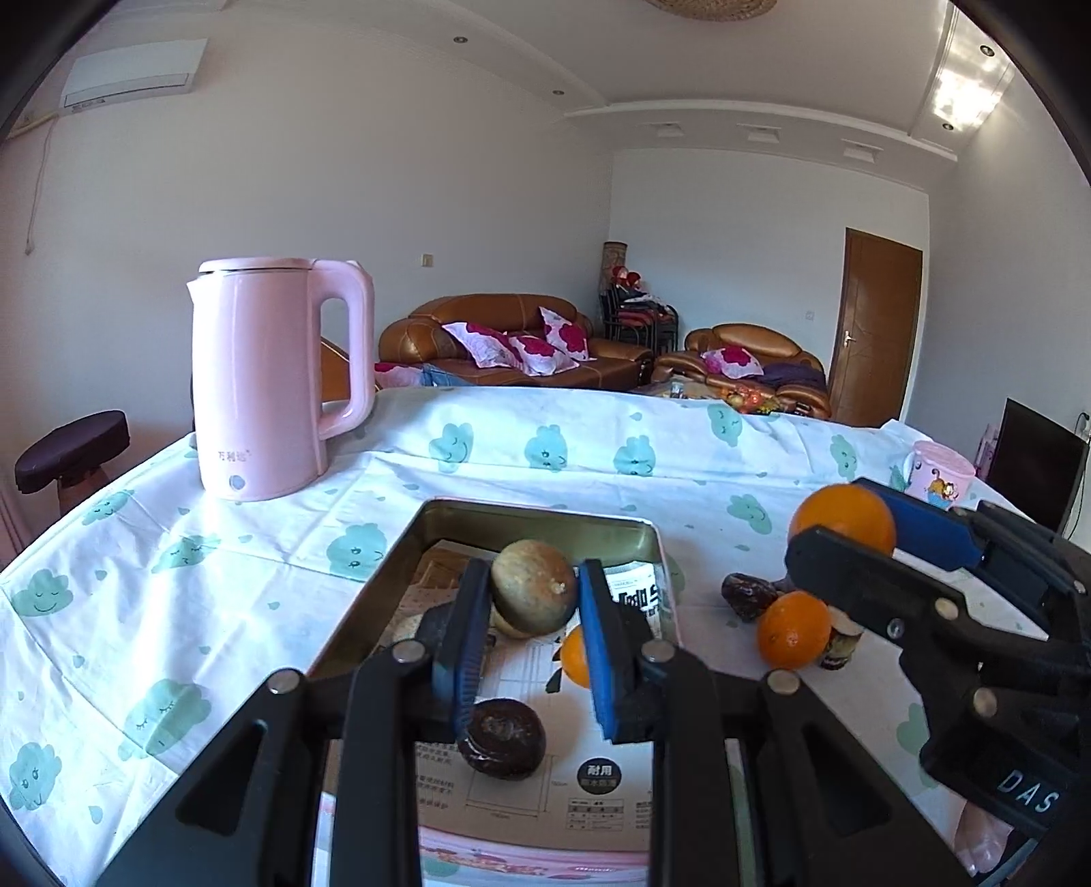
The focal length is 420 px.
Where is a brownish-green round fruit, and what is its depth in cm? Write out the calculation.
Position in the image: (532, 574)
Opposite edges: (529, 539), (539, 634)
Size in pixels = sqrt((539 - 529)**2 + (634 - 539)**2) = 96 px
True size ~ 2.7 cm
Depth = focal length * true size / size in pixels = 420 * 2.7 / 96 = 11.8 cm
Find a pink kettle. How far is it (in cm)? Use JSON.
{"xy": [263, 429], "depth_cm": 31.1}
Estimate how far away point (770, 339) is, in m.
3.250
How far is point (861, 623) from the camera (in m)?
0.074
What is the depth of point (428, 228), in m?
2.404
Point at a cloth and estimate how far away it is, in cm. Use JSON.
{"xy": [198, 577], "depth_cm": 21.8}
